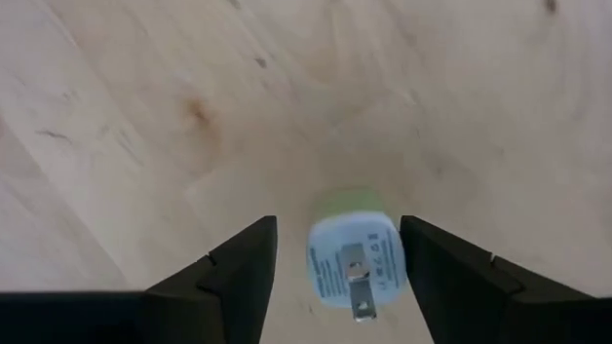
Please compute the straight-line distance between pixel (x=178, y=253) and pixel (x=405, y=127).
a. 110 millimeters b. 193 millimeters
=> a
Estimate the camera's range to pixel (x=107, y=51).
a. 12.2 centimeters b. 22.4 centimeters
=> a
